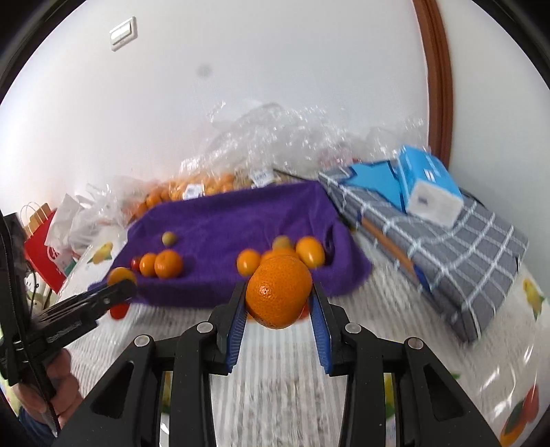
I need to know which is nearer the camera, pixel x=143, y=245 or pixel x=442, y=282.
pixel x=442, y=282
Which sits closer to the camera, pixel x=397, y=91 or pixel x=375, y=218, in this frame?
pixel x=375, y=218
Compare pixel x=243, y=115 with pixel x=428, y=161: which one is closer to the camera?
pixel x=428, y=161
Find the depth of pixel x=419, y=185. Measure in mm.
232 mm
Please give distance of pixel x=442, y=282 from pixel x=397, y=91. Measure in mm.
502 mm
